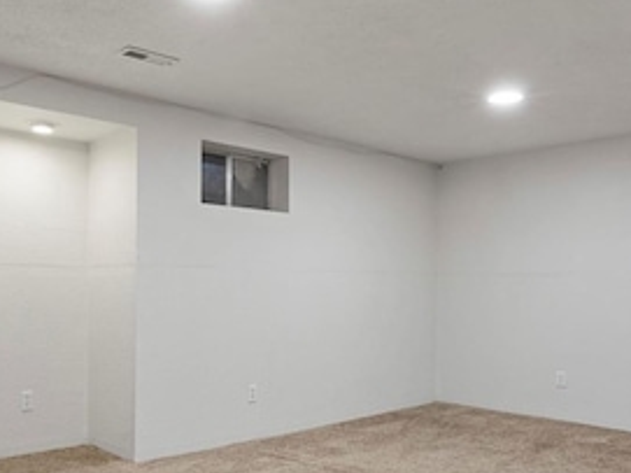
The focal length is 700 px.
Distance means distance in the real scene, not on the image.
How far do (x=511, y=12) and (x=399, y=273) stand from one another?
11.3 feet

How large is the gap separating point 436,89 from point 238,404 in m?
2.46

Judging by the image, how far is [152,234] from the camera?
4.40 meters

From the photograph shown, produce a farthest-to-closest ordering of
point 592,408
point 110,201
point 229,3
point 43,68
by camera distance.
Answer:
point 592,408
point 110,201
point 43,68
point 229,3

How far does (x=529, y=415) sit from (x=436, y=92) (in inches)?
121

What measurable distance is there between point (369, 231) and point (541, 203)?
145 cm

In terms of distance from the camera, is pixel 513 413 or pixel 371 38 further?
pixel 513 413

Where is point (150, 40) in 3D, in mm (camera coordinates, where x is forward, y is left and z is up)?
(3401, 804, 934)

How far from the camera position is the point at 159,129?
450cm

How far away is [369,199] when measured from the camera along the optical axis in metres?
6.04

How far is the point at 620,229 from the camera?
5.61 metres

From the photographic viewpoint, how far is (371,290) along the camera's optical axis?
6019 millimetres

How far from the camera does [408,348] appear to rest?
6367mm

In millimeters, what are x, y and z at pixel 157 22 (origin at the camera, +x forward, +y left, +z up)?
(3165, 715, 950)

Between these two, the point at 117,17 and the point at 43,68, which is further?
the point at 43,68

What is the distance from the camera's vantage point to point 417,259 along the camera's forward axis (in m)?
6.52

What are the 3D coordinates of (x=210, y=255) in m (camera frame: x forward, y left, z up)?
(4.74, 0.72, -0.14)

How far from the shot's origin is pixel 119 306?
14.4 ft

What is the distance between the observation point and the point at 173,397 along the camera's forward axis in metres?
4.42

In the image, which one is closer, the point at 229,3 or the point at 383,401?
the point at 229,3

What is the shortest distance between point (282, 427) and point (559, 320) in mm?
2482

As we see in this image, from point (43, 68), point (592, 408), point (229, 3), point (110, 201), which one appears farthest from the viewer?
point (592, 408)

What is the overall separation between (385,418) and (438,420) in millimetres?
434
